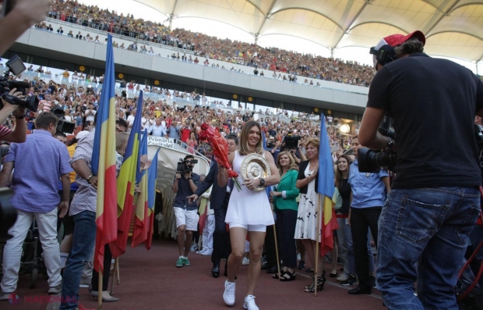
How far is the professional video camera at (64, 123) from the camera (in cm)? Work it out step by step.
Edges: (60, 108), (66, 134)
Actual size ~ 34.3 cm
Size in pixels = sqrt((66 - 60)**2 + (134 - 108)**2) = 27 px
Focal length ~ 360 px
Depth = focal length * actual size / size in pixels = 360 * 34.3 / 27 = 457.3 cm
